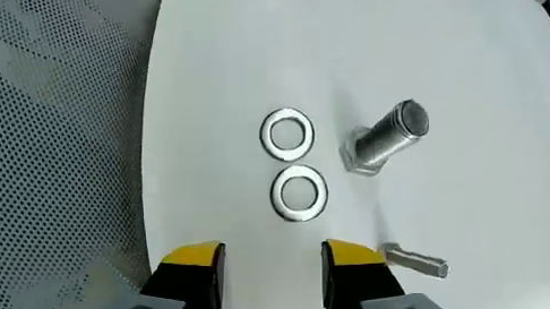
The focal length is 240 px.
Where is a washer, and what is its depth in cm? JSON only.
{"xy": [286, 155], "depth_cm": 15.4}
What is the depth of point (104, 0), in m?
0.157
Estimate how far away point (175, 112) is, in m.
0.168
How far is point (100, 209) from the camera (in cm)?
14.6
